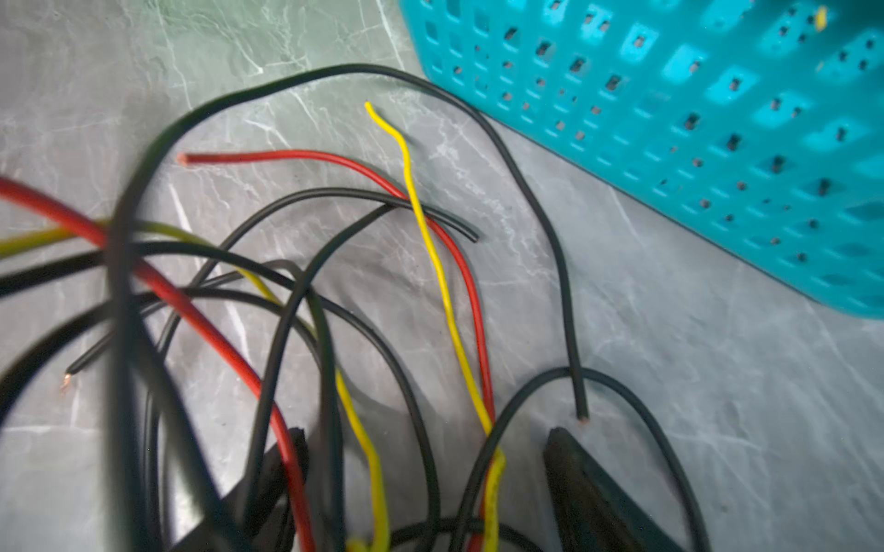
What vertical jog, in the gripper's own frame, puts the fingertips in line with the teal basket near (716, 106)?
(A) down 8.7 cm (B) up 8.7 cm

(B) up 8.7 cm

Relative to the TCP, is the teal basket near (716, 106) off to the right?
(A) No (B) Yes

(B) Yes

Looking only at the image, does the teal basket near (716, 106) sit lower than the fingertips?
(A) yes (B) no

(B) no

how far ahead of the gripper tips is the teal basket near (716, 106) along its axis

2.1 cm

